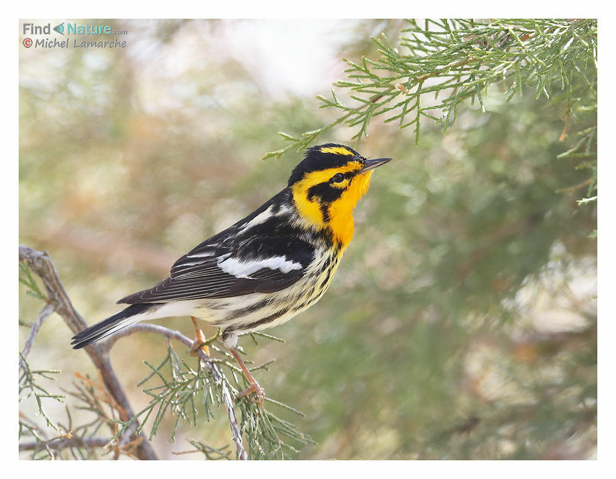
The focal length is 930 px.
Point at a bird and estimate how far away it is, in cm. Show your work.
Pixel: (261, 258)
Edges: (74, 347), (390, 160)
Size in pixels = √((390 - 74)² + (347 - 160)²) = 367 px
Actual size ≈ 11.8 cm
Distance from the camera = focal length × actual size / size in pixels = 930 × 11.8 / 367 = 29.9 cm
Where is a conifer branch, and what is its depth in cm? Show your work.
Pixel: (467, 75)
Edges: (264, 156), (595, 58)
Size in pixels = √((595 - 264)² + (156 - 58)²) = 345 px
Actual size ≈ 10.4 cm
Distance from the camera = focal length × actual size / size in pixels = 930 × 10.4 / 345 = 28.0 cm
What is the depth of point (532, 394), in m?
0.431
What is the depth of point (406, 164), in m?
0.437
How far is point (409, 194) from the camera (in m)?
0.421
